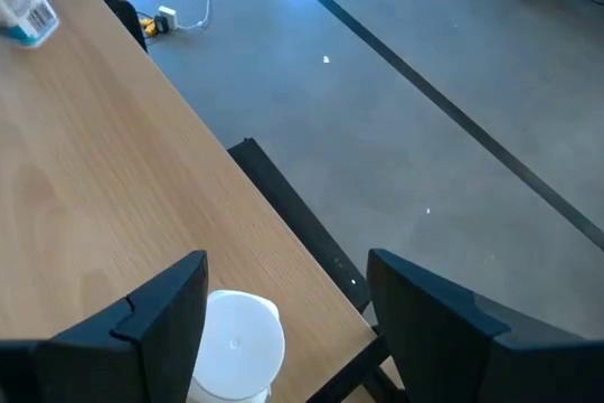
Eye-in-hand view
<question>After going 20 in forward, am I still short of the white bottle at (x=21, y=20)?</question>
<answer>Nope</answer>
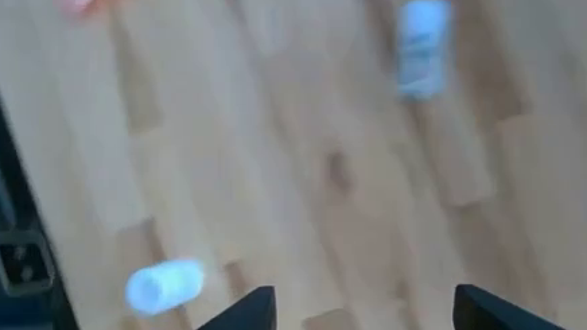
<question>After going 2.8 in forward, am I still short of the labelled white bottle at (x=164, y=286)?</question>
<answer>Yep</answer>
